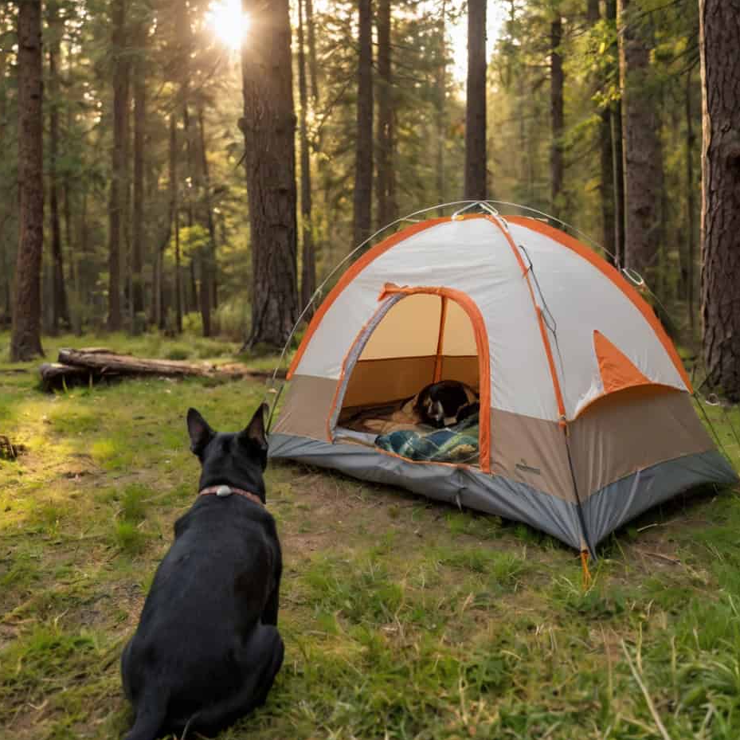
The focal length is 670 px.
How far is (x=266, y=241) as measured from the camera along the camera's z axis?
9.28 m

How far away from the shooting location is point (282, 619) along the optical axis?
10.2 ft

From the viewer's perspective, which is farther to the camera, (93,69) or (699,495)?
(93,69)

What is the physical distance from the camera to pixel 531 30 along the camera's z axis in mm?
14065

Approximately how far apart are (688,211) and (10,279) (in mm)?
24016

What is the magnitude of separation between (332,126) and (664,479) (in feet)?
54.9

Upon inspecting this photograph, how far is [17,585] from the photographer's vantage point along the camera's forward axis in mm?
3463

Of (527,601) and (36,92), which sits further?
(36,92)

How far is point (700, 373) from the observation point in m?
7.67

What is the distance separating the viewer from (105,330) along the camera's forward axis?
60.2ft

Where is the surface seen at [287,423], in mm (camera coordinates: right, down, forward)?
(-691, 450, 5600)

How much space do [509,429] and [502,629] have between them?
156cm

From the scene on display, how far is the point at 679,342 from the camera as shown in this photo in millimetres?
8824

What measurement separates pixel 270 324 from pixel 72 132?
13.0 metres

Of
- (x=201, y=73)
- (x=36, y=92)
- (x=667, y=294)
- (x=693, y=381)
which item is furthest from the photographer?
(x=667, y=294)

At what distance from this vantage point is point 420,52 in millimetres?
16796

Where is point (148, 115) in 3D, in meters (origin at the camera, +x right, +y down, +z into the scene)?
(-6.48, -7.43, 19.64)

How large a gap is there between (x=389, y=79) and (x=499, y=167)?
23629mm

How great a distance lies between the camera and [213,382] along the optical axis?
8.48m

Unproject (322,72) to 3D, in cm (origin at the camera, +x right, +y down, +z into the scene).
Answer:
(-120, -746, 1685)

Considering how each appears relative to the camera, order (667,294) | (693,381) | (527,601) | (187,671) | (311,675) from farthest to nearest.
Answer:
1. (667,294)
2. (693,381)
3. (527,601)
4. (311,675)
5. (187,671)

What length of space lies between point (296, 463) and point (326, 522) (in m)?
1.28

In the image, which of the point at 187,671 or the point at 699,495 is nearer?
the point at 187,671
